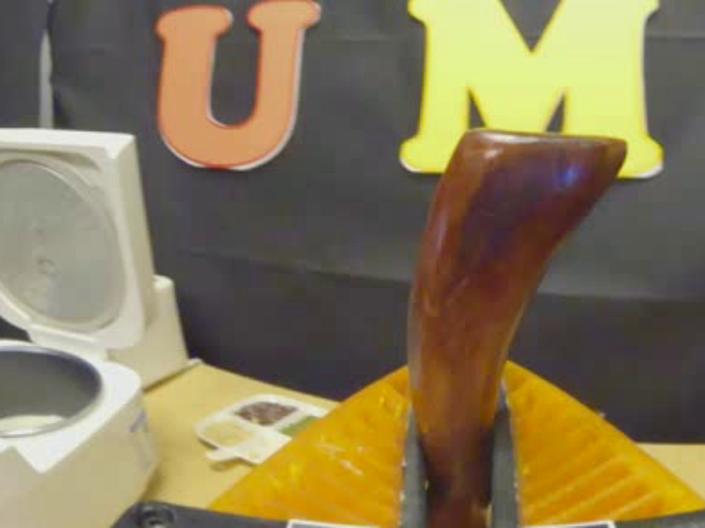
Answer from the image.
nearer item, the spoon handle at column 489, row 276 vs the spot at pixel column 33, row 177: The spoon handle at column 489, row 276
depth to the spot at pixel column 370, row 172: 832 mm
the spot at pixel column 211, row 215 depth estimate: 916 mm
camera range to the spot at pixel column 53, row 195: 500 mm
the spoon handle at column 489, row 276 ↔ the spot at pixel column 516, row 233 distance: 10 mm
